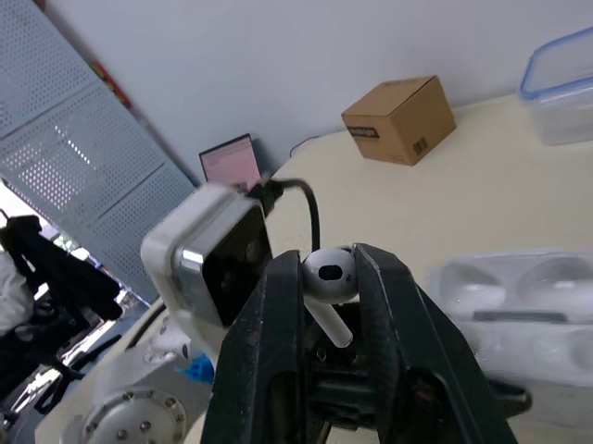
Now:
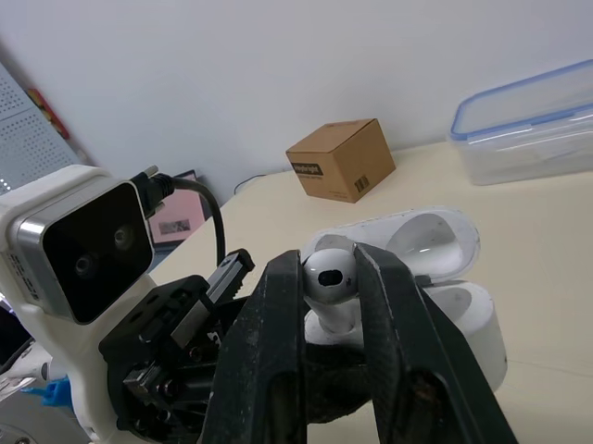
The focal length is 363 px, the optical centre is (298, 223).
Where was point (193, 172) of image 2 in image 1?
[248, 135]
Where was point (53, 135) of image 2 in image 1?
[117, 106]
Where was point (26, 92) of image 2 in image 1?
[90, 66]
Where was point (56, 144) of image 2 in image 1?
[120, 115]
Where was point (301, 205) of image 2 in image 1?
[357, 169]
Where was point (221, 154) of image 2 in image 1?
[275, 116]
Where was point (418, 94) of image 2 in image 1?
[483, 45]
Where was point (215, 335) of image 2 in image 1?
hidden
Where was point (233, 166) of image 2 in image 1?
[288, 129]
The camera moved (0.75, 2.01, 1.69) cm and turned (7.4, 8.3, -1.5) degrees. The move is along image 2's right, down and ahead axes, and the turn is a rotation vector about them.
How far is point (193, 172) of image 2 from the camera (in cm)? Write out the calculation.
Match in image 1: (248, 135)
Lens distortion: small
Corrected for the turn = (248, 135) rotated by (-7.4, -8.3, 1.5) degrees = (196, 180)
Shift in y = 180 − 172 = 8 px, too small to triangulate
Estimated depth ≈ 101.4 cm
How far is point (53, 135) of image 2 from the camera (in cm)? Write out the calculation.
Match in image 1: (117, 106)
Lens distortion: small
Corrected for the turn = (117, 106) rotated by (-7.4, -8.3, 1.5) degrees = (57, 143)
Shift in y = 143 − 135 = 8 px, too small to triangulate
Estimated depth ≈ 126.9 cm
